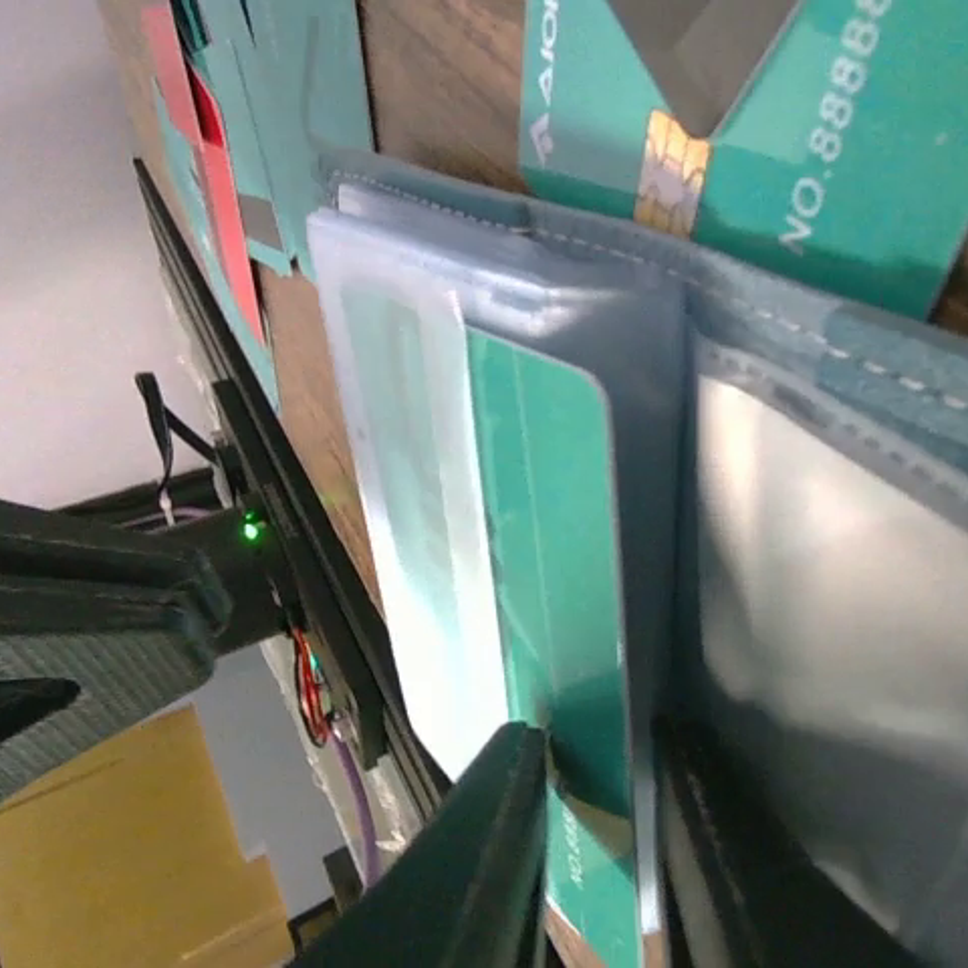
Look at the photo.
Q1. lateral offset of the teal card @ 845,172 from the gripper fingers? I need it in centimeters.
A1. Maybe 1.6 cm right.

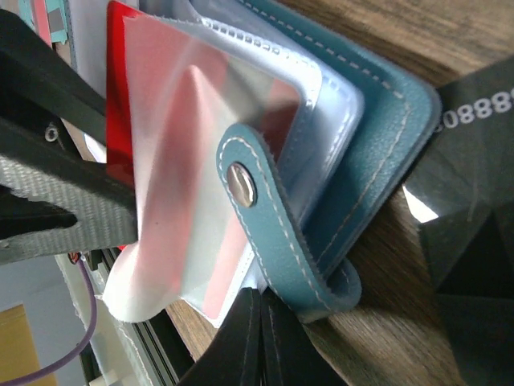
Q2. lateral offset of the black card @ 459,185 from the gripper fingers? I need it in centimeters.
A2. Maybe 3.2 cm right.

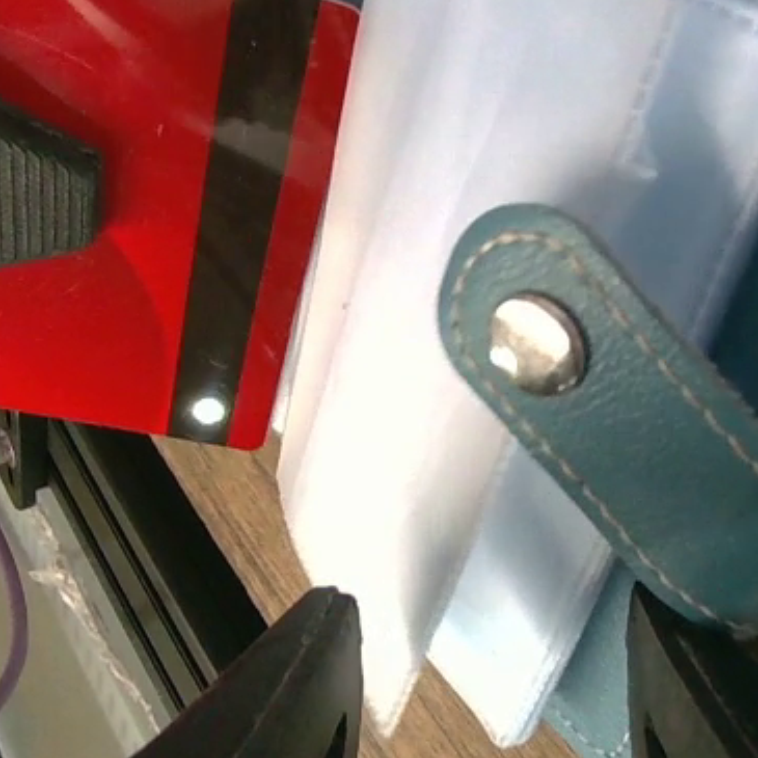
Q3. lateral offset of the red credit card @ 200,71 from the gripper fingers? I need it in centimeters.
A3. Maybe 4.1 cm left.

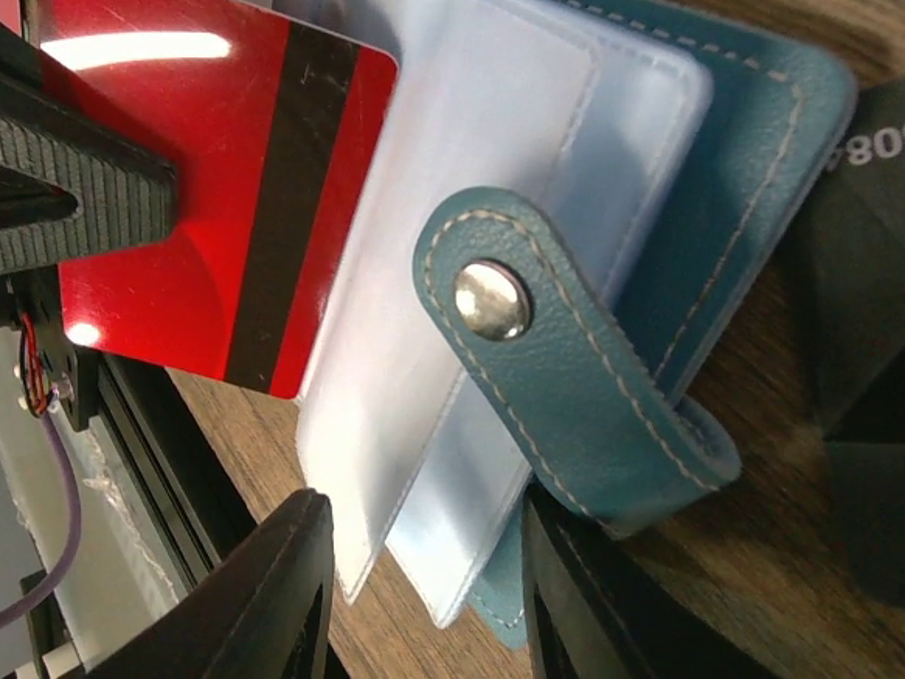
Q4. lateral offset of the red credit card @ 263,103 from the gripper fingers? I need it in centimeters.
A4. Maybe 2.8 cm left.

